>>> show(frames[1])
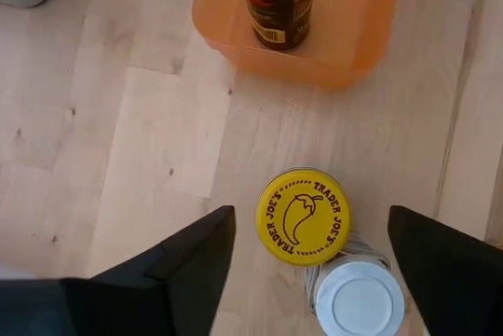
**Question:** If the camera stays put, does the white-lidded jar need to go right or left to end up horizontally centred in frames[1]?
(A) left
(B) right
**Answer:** (A) left

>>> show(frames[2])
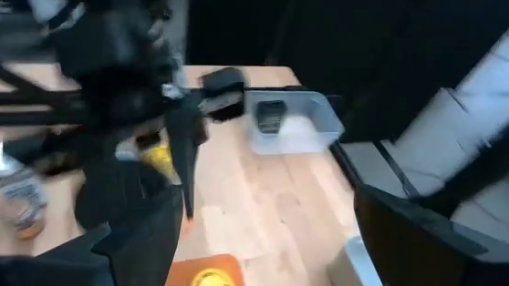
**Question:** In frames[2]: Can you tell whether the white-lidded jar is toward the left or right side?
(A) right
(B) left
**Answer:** (B) left

